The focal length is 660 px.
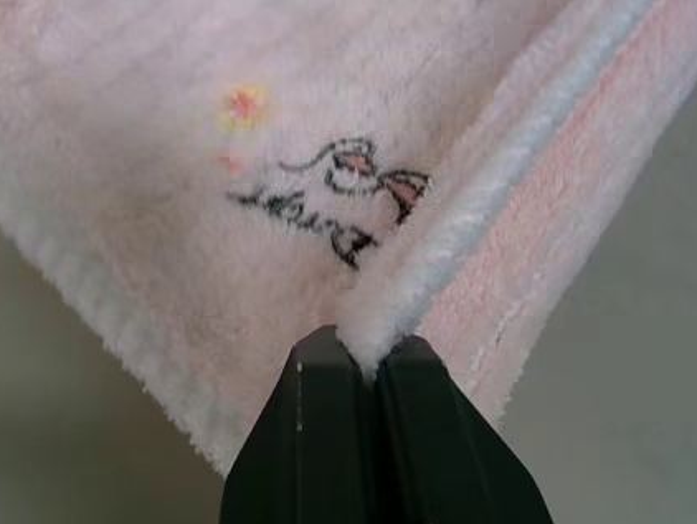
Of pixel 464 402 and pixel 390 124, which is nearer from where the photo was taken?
pixel 464 402

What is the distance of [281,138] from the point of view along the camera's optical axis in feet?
0.466

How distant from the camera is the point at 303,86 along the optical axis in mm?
151

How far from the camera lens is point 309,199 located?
133 millimetres

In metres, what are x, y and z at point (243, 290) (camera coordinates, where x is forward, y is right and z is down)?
(0.121, -0.020, 0.005)

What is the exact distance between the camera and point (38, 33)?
0.482 feet

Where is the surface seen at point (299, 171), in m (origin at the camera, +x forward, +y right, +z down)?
(0.137, -0.010, -0.019)

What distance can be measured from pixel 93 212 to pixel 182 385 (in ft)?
0.139

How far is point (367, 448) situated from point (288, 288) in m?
0.056

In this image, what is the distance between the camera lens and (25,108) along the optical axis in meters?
0.137

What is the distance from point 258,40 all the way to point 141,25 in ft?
0.093

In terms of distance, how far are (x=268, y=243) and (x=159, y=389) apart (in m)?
0.035

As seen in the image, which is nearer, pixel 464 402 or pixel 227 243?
pixel 464 402

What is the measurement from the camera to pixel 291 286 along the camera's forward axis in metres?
0.120

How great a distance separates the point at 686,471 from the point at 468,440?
11.1 cm

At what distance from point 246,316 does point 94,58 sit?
0.251 ft

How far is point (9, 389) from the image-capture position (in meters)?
0.125

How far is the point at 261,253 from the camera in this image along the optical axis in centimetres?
12.6

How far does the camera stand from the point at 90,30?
0.151m

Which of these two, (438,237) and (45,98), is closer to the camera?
(438,237)

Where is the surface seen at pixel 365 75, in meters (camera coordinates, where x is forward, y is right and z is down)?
(0.153, 0.004, -0.043)
